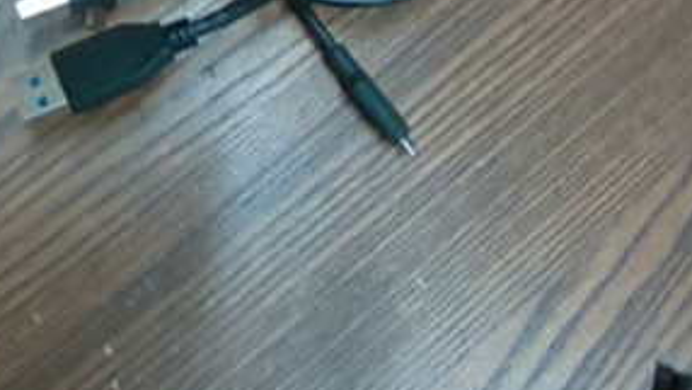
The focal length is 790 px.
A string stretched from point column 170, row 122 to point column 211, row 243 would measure 3.9 cm.
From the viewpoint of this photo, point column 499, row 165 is 26.1 cm away.
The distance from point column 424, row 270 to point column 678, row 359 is 9.6 cm.
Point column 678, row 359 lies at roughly 28.1 cm from the camera.
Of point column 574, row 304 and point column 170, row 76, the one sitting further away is point column 574, row 304.
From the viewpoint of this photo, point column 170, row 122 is 23.3 cm away.
